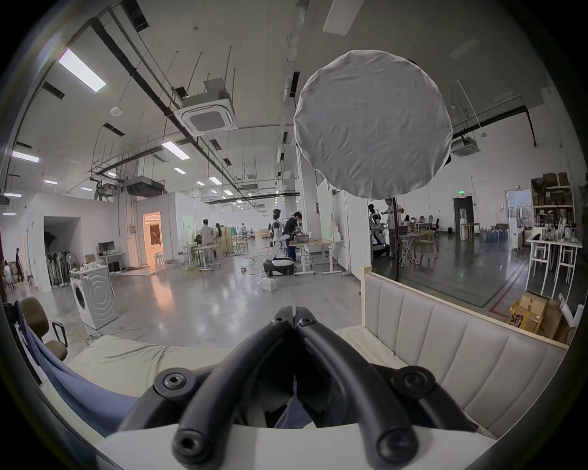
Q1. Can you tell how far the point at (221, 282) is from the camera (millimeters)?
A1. 3753 mm

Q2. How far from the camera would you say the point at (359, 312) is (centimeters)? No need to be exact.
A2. 192 cm

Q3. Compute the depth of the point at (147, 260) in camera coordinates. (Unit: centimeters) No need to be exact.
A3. 557 cm

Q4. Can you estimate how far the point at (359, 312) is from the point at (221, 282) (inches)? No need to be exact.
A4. 123 in

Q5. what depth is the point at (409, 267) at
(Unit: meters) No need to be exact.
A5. 3.38 m

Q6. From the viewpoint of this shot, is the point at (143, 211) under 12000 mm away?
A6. Yes

